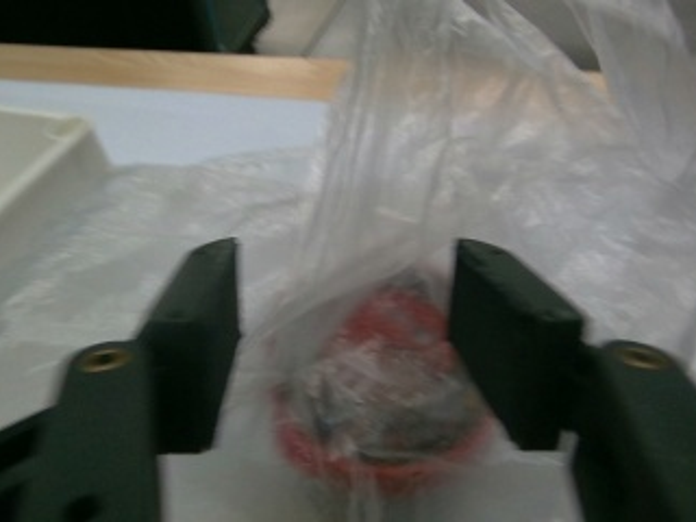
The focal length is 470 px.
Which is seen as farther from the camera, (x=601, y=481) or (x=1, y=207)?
(x=1, y=207)

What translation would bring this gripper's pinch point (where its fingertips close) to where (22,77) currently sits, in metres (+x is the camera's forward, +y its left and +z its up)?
(0.326, 0.319, 0.186)

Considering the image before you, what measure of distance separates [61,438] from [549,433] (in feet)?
0.231

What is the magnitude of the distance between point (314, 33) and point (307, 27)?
0.245 feet

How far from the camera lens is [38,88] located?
400 millimetres

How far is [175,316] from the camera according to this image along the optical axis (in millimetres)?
72

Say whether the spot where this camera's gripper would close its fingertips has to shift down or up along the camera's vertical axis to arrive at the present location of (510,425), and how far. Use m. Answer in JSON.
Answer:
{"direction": "down", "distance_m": 0.021}

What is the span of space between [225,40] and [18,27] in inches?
26.31

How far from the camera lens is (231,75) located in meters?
0.418

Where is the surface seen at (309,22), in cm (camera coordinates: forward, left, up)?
(201.1, 16.7, 102.0)

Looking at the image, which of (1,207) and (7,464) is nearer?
(7,464)

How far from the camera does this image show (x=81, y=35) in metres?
1.214

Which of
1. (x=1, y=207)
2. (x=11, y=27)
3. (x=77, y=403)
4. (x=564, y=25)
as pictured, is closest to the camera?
(x=77, y=403)

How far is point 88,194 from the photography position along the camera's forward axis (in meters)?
0.212

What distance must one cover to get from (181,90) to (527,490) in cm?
39.2

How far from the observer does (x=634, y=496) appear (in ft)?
0.178

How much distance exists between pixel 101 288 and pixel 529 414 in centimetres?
21.6

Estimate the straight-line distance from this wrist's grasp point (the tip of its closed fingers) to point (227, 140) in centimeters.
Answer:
24.2

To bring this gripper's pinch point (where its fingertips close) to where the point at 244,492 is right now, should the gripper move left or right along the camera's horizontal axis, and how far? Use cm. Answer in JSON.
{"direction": "left", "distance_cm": 4.0}

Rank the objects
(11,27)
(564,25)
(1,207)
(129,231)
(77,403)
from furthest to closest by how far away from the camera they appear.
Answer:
(564,25) > (11,27) > (129,231) > (1,207) > (77,403)

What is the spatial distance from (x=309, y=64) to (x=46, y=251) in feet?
0.983

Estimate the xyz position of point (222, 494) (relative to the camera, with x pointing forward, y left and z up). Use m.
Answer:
(0.171, 0.046, -0.086)

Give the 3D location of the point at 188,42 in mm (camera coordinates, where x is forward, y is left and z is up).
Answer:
(1396, 485, 661)

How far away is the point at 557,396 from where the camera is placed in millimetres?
76

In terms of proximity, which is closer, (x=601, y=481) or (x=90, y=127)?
(x=601, y=481)

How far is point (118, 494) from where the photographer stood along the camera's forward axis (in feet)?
0.150

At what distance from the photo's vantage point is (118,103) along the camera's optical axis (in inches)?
14.50
